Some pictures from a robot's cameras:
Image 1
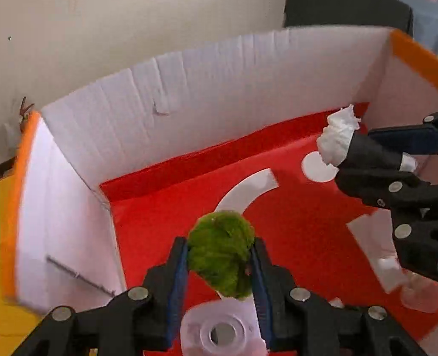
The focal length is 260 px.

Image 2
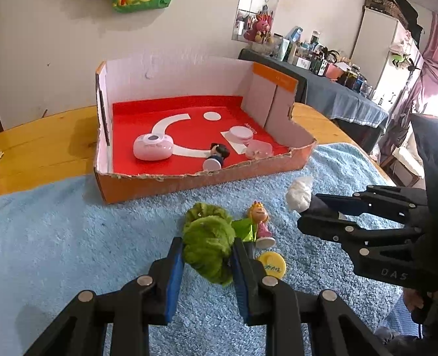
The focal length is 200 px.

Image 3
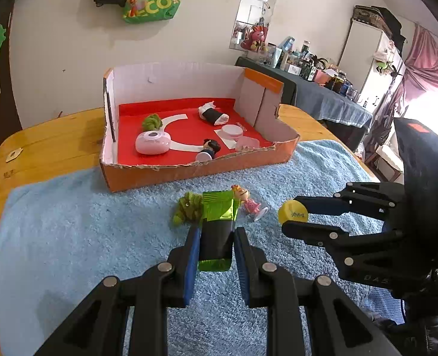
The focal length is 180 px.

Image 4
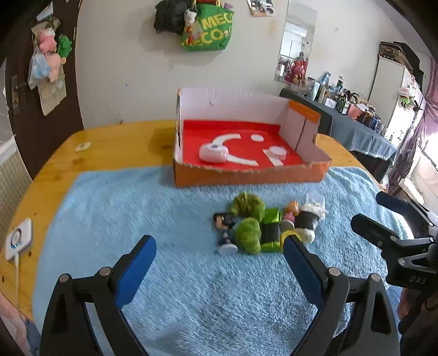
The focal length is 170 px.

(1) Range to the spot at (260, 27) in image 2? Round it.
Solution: 1.10 m
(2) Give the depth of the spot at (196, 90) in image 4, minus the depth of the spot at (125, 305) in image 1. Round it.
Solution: 0.26 m
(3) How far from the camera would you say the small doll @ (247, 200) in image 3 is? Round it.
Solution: 0.21 m
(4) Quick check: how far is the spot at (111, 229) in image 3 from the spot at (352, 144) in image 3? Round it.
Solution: 1.96 m
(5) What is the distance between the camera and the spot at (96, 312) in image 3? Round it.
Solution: 0.04 m
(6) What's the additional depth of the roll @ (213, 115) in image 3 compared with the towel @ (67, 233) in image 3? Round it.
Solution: 0.20 m
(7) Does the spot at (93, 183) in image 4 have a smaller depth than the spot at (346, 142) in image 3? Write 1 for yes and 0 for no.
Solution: 1
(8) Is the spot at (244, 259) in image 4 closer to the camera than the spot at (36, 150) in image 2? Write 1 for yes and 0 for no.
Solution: 1
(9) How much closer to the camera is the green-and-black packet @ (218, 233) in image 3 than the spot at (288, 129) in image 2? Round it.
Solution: 0.19 m
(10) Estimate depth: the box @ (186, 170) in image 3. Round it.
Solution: 0.21 m
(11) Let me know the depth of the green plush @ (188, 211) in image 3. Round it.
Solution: 0.18 m
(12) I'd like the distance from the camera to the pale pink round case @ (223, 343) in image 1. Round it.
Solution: 0.12 m
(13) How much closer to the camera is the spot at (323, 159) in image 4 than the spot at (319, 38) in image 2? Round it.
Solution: 1.00 m
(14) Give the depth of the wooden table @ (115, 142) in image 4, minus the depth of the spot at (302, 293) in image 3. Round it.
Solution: 0.28 m
